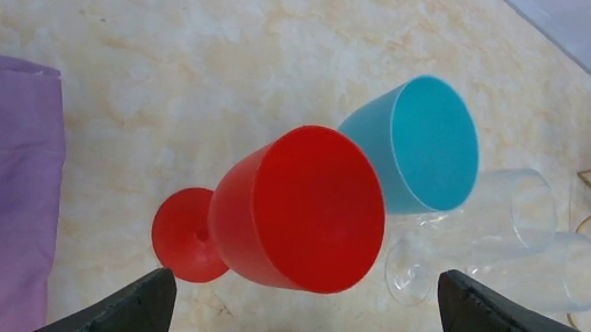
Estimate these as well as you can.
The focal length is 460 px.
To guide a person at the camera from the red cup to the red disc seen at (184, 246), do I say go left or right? Left
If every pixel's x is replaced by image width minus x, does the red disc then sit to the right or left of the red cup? Right
